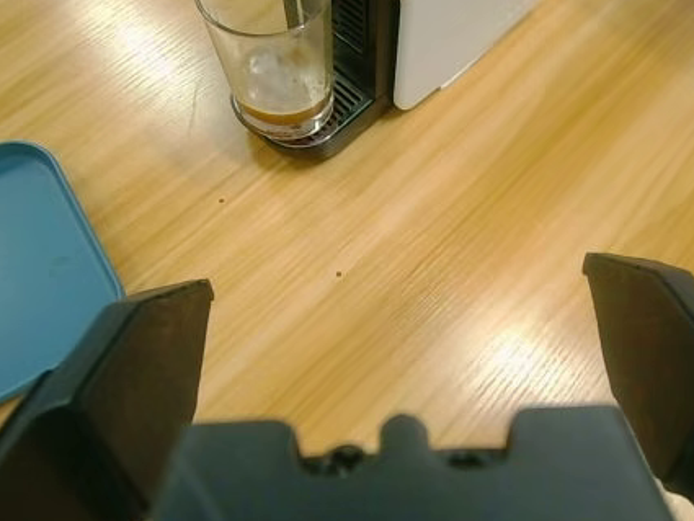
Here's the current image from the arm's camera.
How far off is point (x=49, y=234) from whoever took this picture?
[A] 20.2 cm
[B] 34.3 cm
[B]

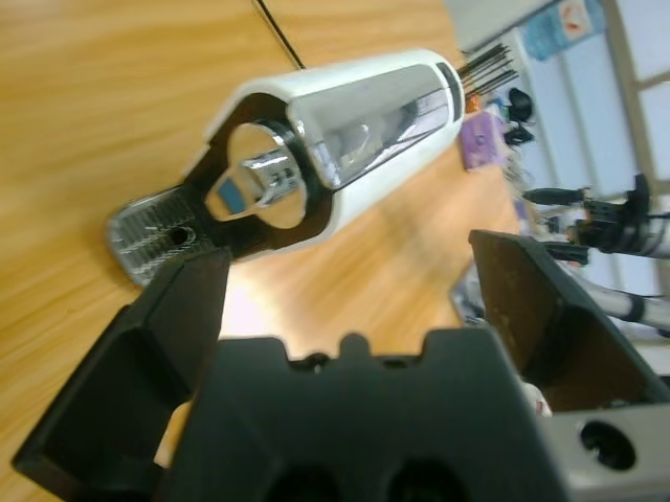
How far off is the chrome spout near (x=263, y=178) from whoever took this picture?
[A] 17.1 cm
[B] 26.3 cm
[A]

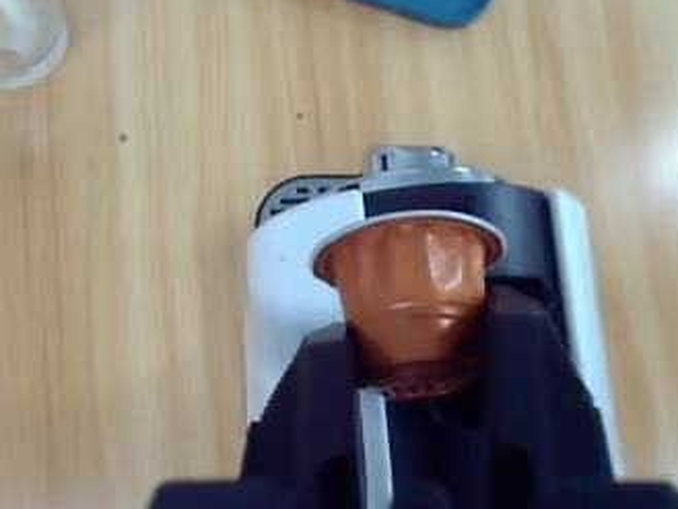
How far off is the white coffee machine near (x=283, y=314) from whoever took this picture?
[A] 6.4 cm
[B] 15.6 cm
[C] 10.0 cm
[B]

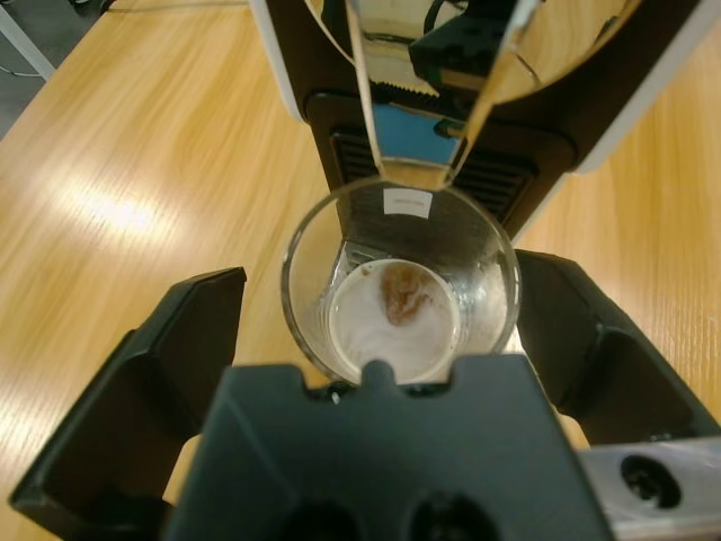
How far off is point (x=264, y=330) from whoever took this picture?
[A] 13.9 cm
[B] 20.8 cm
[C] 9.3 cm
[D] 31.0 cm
[B]

